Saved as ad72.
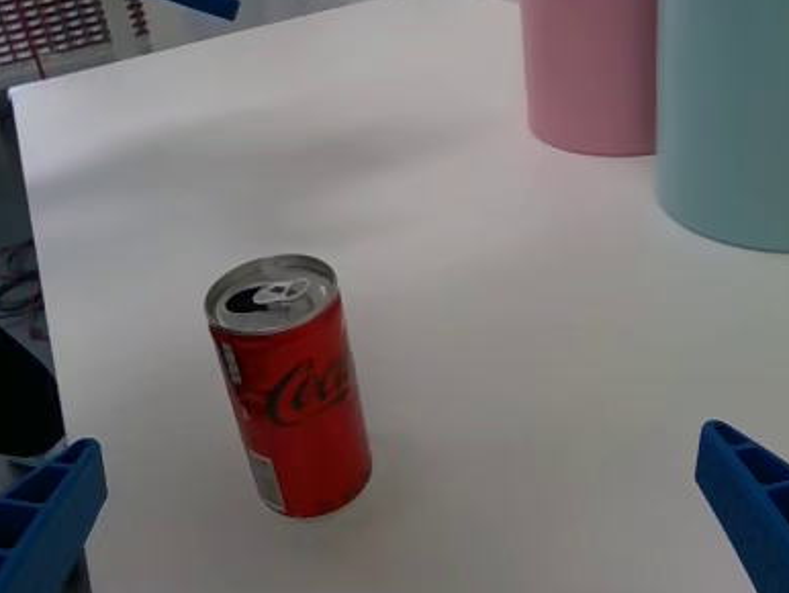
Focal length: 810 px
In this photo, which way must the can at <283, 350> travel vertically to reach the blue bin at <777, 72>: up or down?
up
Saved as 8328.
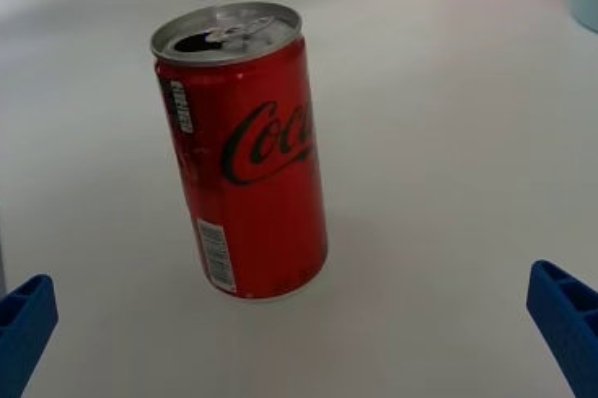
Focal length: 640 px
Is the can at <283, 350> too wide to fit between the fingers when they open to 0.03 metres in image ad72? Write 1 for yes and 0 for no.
1
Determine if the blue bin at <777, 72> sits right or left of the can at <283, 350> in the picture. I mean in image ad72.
right
